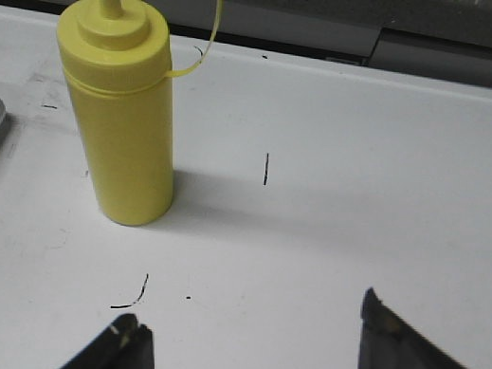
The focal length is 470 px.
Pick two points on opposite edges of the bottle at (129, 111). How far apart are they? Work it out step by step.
Real size: about 5.8 cm
Endpoints: (75, 115), (171, 108)
Apparent size = sqrt((171 - 75)^2 + (115 - 108)^2) = 96 px
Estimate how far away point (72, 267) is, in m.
0.355
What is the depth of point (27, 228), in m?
0.368
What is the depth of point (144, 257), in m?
0.369
